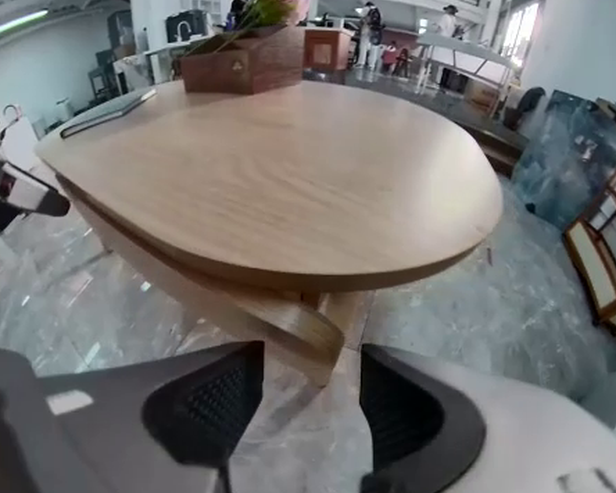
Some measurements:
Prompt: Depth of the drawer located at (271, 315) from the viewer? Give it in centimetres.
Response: Approximately 8.4cm.

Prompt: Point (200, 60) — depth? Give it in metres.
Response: Estimated at 0.267m.

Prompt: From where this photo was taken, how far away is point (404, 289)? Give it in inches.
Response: 22.8in from the camera.

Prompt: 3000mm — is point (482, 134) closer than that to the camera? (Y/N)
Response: Y

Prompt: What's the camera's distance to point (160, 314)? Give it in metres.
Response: I'd estimate 0.482m.

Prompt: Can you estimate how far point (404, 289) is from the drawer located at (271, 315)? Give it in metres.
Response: Looks like 0.587m.

